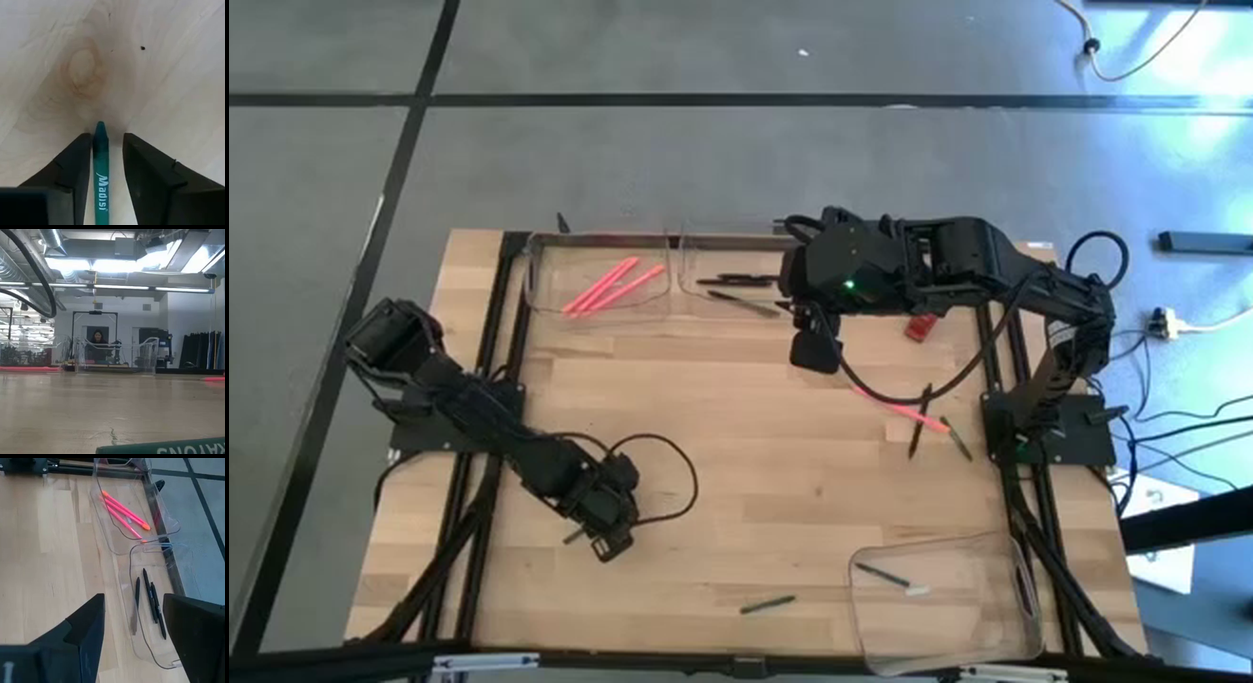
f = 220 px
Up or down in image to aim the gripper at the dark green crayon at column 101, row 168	down
